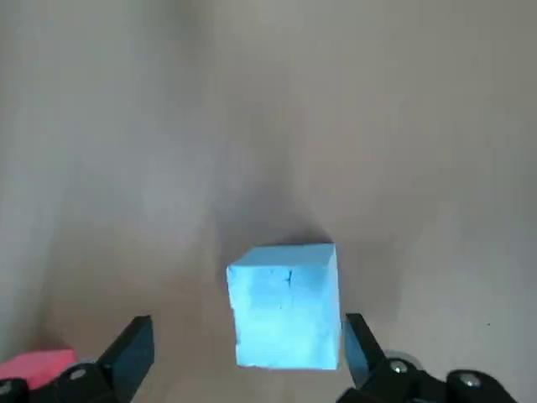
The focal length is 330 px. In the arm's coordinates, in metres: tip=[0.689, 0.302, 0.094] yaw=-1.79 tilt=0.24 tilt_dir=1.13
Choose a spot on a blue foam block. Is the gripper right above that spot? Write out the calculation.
Blue foam block: at (285, 306)
Where the gripper would land: (267, 295)
Gap right in the image ≈ 0.012 m
Gap up in the image ≈ -0.006 m
Image right, in the arm's axes = (cos(yaw), sin(yaw)) = (cos(-1.79), sin(-1.79)) = (-0.217, -0.976)
Image up, in the arm's axes = (-sin(yaw), cos(yaw)) = (0.976, -0.217)
Move = gap right × image right + gap up × image up = 0.012 × (-0.217, -0.976) + (-0.006) × (0.976, -0.217) = (-0.008, -0.010) m
Target = tip + move = (0.689, 0.302) + (-0.008, -0.010) = (0.681, 0.292) m
Distance to move = √((-0.008)² + (-0.010)²) = 0.013 m
Lined up (within 0.02 m)? 0.013 < 0.02, so yes
